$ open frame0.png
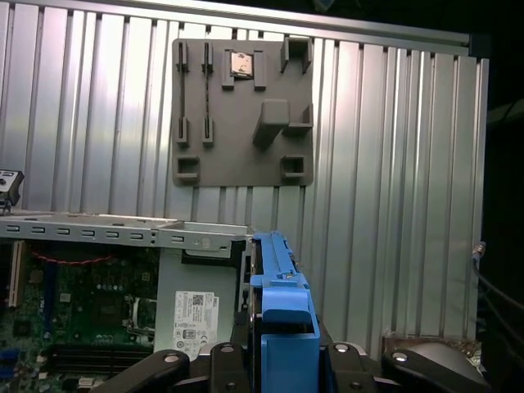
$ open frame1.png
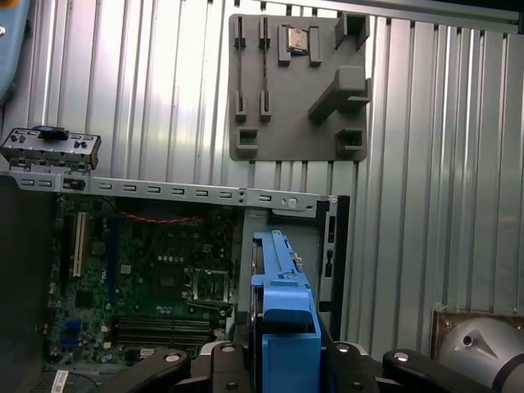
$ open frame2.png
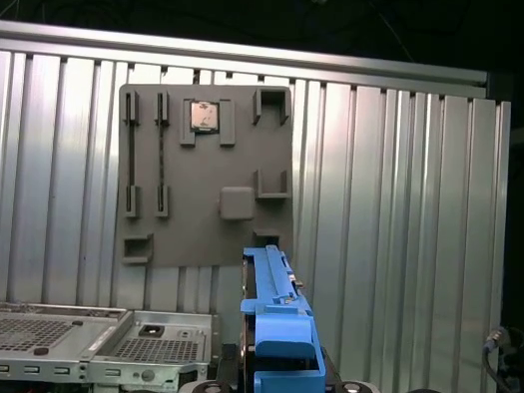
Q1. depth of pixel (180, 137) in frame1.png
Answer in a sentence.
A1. The picture puts pixel (180, 137) in frame1.png at a depth of 47 cm.

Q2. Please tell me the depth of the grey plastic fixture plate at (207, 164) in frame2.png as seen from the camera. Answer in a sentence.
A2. The grey plastic fixture plate at (207, 164) in frame2.png sits 48 cm from the camera.

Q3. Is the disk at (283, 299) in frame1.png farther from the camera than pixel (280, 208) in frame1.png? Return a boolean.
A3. False

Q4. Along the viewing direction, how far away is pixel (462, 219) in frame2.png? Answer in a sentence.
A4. The camera's distance to pixel (462, 219) in frame2.png comes out to 52 cm.

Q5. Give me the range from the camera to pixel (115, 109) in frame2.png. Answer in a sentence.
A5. Measured from the camera, pixel (115, 109) in frame2.png is 48 cm away.

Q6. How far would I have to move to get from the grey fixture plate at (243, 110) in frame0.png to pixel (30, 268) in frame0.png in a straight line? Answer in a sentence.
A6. The distance from the grey fixture plate at (243, 110) in frame0.png to pixel (30, 268) in frame0.png is 37 cm.

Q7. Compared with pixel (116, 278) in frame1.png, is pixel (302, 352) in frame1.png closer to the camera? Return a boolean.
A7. True

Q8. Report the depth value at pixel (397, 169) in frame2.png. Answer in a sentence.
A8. The camera's distance to pixel (397, 169) in frame2.png comes out to 51 cm.

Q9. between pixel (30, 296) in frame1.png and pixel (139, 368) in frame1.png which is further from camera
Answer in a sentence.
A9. Of pixel (30, 296) in frame1.png and pixel (139, 368) in frame1.png, the more distant from the viewpoint is pixel (30, 296) in frame1.png.

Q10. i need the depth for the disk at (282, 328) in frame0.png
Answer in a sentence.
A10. The depth at the disk at (282, 328) in frame0.png is 12 cm.

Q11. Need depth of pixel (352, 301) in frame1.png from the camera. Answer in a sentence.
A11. The distance between the lens and pixel (352, 301) in frame1.png is 49 cm.

